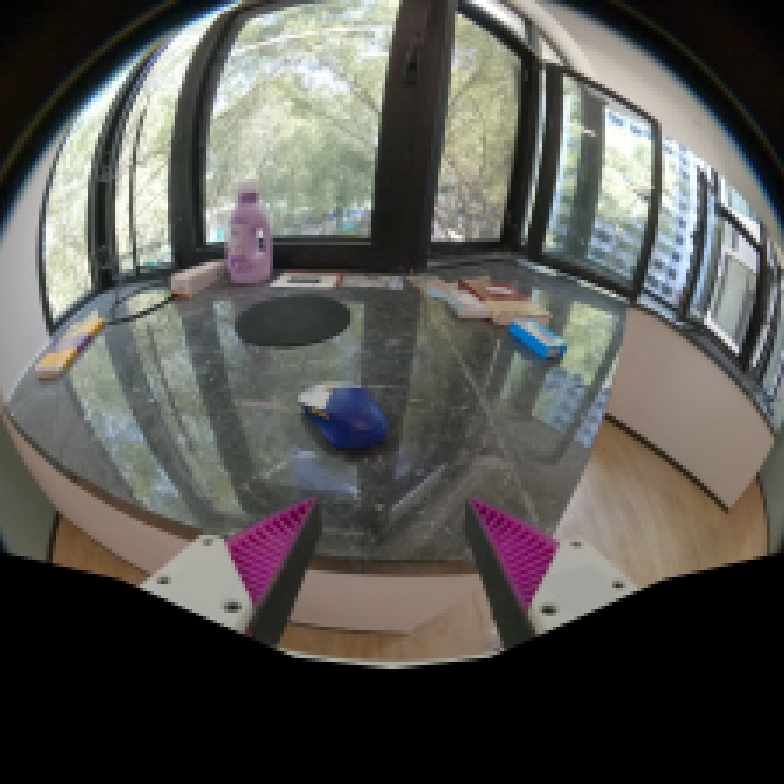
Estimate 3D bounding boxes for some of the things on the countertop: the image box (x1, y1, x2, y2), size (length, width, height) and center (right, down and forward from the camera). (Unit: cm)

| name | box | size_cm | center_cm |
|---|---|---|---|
| blue computer mouse | [298, 382, 388, 452] | [9.1, 5.8, 3.7] | [-5.2, 2.7, 32.2] |

